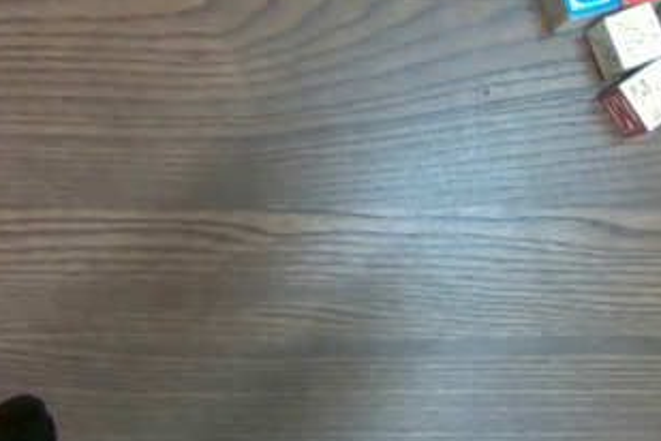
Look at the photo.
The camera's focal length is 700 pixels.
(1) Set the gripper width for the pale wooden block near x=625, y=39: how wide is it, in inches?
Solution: 1.5
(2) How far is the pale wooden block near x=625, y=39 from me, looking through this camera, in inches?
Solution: 14.8
